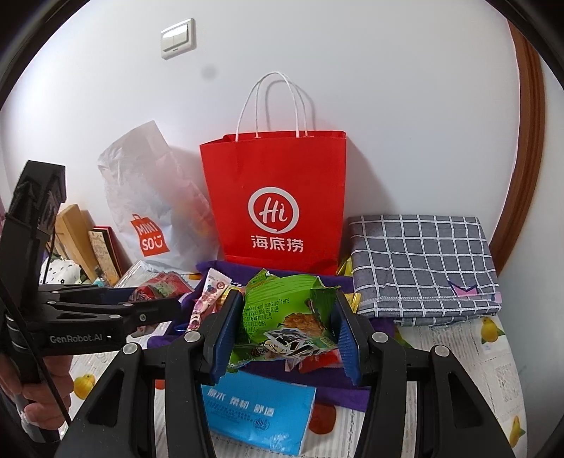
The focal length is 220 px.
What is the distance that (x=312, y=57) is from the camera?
0.925 ft

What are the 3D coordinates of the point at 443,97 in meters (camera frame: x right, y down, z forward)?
(0.302, -0.274, 0.267)

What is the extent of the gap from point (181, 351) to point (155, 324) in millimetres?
85

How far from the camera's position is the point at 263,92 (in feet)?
1.101

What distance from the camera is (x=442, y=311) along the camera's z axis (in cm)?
27.8

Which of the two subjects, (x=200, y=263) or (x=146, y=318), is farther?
(x=200, y=263)

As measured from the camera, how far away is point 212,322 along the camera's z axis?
89 mm

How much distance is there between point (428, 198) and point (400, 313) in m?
0.265

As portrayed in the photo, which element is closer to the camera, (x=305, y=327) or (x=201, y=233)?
(x=305, y=327)

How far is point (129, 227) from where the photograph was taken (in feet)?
1.296

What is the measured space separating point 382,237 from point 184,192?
0.399 m

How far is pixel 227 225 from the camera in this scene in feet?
1.254

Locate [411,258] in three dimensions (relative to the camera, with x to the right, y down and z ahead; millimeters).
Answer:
(239, 36, 368)

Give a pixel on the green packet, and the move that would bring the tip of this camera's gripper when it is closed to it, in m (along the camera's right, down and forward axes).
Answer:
(282, 313), offset (-0.003, -0.002, -0.032)

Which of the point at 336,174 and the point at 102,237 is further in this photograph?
the point at 102,237

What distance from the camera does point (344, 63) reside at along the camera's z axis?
280mm

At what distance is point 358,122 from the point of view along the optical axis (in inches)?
13.51

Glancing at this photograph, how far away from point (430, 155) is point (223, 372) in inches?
18.51
